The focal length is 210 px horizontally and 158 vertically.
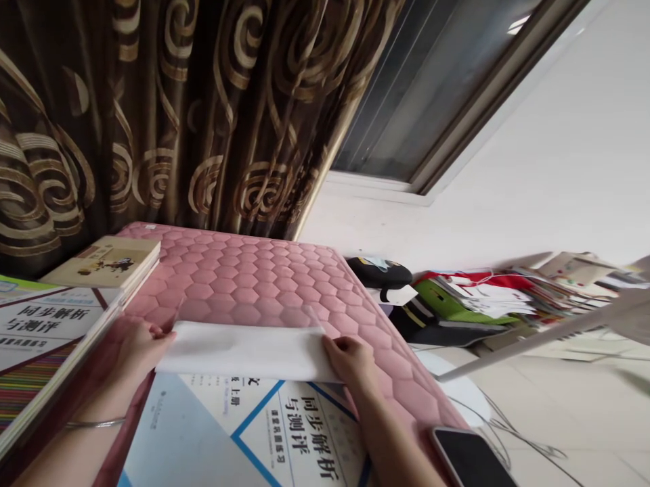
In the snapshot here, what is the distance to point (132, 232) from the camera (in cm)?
54.9

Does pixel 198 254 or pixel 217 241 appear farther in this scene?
pixel 217 241

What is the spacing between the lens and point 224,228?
0.785m

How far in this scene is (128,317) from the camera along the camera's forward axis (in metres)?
0.314

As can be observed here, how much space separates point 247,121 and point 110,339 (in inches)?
30.17

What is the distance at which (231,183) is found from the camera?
2.187 ft

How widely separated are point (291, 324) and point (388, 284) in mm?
764

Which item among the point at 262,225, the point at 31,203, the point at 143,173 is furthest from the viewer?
the point at 262,225

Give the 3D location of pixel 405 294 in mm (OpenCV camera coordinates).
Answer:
(356, 332, 1261)

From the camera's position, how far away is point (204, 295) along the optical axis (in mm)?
440

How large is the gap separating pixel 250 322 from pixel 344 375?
0.629ft

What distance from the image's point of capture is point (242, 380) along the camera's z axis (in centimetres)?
31.5

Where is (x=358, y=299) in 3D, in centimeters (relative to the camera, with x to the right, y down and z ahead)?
(7.8, 20.0, 64.4)

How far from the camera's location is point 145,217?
2.014ft

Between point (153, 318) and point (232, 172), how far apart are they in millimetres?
605

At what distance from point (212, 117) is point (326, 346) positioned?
78.0 cm

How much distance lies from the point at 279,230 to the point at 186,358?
2.076 ft

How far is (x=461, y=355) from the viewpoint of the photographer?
5.054ft

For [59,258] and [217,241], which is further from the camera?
[217,241]

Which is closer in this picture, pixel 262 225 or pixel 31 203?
pixel 31 203

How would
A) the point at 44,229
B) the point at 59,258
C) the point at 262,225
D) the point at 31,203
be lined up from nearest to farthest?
the point at 31,203 < the point at 44,229 < the point at 59,258 < the point at 262,225

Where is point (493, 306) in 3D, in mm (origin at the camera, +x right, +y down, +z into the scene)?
(762, 409, 1428)

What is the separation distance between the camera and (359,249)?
124.8cm
